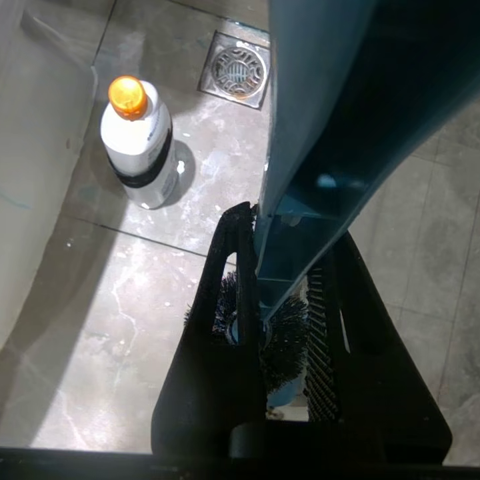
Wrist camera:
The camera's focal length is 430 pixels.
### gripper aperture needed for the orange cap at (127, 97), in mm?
About 28 millimeters, judging by the image.

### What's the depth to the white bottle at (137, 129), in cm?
About 37.8 centimeters from the camera.

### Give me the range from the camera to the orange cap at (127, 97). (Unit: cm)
I'd estimate 34.8 centimeters.

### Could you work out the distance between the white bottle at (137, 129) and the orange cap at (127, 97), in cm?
They're about 3.5 centimeters apart.

